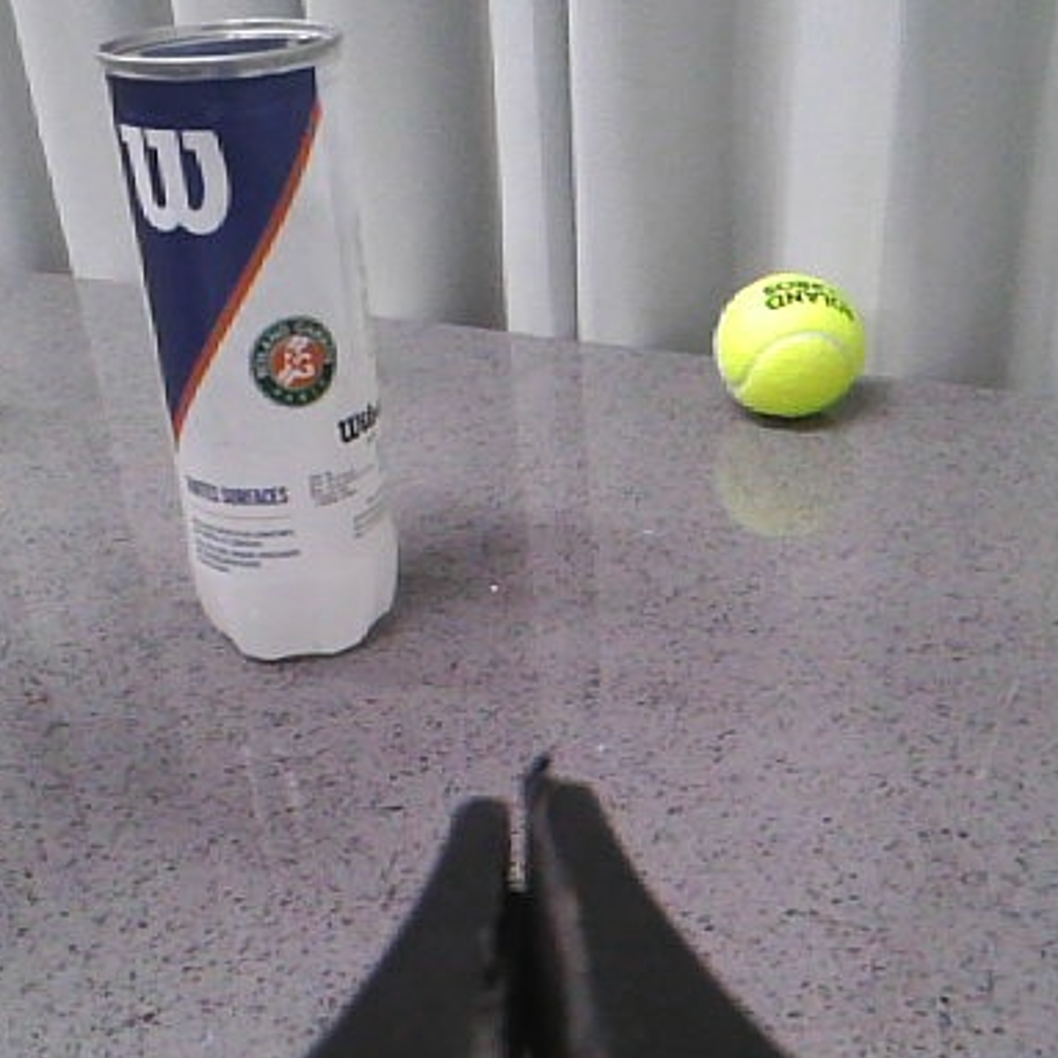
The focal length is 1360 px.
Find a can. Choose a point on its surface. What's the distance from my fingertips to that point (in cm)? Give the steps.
Where the fingertips would meet: pixel (537, 893), depth ≈ 11.7 cm
Can: pixel (225, 125), depth ≈ 38.3 cm
Ahead = object depth - fingertip depth = 38.3 - 11.7 = 26.6 cm
Right of the fingertips ≈ -8.1 cm
Down from the fingertips ≈ -14.3 cm
Distance = √(ahead² + right² + down²) = √(26.6² + (-8.1)² + (-14.3)²) = 31.3 cm
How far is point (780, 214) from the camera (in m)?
0.699
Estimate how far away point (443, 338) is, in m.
0.791
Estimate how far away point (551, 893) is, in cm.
9.3
